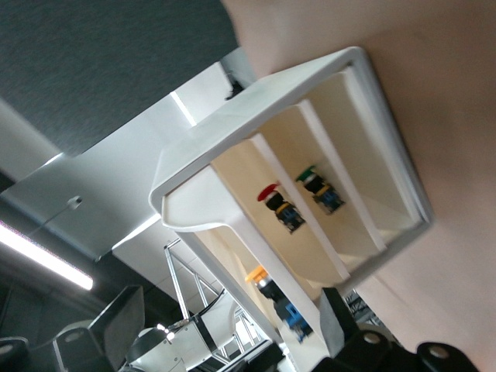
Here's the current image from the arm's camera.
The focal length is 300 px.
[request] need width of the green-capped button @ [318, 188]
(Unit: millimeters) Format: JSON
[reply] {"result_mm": 31}
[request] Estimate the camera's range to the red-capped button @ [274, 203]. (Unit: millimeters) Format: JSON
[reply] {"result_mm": 455}
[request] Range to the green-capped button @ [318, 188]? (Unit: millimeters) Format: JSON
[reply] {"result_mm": 462}
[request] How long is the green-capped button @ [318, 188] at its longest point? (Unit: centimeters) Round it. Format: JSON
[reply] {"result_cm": 8}
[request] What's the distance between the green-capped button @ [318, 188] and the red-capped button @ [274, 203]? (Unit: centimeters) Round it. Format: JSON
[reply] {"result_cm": 7}
